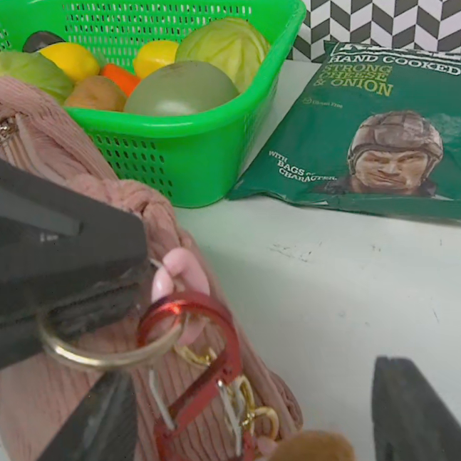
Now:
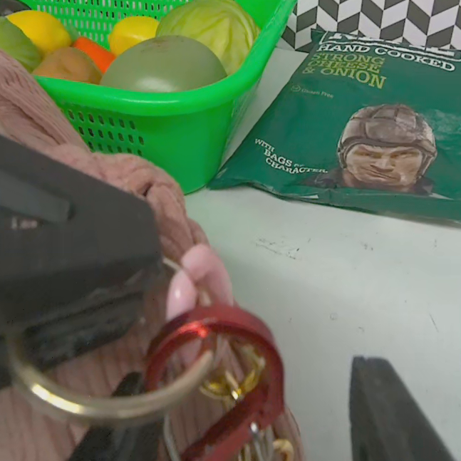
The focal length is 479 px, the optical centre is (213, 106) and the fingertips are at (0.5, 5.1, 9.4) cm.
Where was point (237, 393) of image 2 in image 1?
[212, 360]
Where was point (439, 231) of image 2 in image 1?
[444, 231]
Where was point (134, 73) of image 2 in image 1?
[154, 98]
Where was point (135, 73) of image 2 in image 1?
[154, 98]
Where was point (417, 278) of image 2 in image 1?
[422, 275]
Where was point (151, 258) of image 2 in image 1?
[139, 258]
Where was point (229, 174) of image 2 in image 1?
[246, 185]
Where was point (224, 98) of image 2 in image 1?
[235, 116]
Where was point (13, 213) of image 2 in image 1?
[41, 230]
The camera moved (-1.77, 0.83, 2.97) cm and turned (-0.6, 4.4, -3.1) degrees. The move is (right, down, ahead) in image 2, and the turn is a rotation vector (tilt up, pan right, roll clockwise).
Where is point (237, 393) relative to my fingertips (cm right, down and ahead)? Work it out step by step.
In image 1: (212, 360)
Lens distortion: small
Without the rotation = (212, 360) rotated by (0.6, -4.4, 3.1) degrees = (162, 353)
Parallax in x = 162 - 237 = -75 px
Pixels from centre = 162 - 213 = -51 px
Depth = (focal length · move right - pixels from centre · move ahead) / parallax = (479 · (-1.77) - (-51) · 2.97) / (-75) = (-847.83 - (-151.47)) / (-75) = -696.36 / (-75) = 9.3 cm
Right of the camera ≈ 0.4 cm
Down from the camera ≈ 5.2 cm
Offset = (right, down, depth) - fingertips = (0.4, 5.2, 9.3) - (0.5, 5.1, 9.4) = (-0.1, 0.1, -0.1) cm
Between the fingers? yes
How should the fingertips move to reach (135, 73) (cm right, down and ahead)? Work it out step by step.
In image 1: (154, 98)
Lens distortion: small
Without the rotation = (154, 98) rotated by (0.6, -4.4, 3.1) degrees = (117, 89)
Parallax in x = 117 - 135 = -18 px
Pixels from centre = 117 - 213 = -96 px
Depth = (focal length · move right - pixels from centre · move ahead) / parallax = (479 · (-1.77) - (-96) · 2.97) / (-18) = (-847.83 - (-285.12)) / (-18) = -562.71 / (-18) = 31.3 cm
Right of the camera = (x - centre x) · depth / focal length = (135 - 213) · 31.3 / 479 = -5.1 cm
Down from the camera = (y - centre y) · depth / focal length = (73 - 106) · 31.3 / 479 = -2.2 cm
Offset = (right, down, depth) - fingertips = (-5.1, -2.2, 31.3) - (0.5, 5.1, 9.4) = (-5.6, -7.3, 21.9) cm
Between the fingers? no
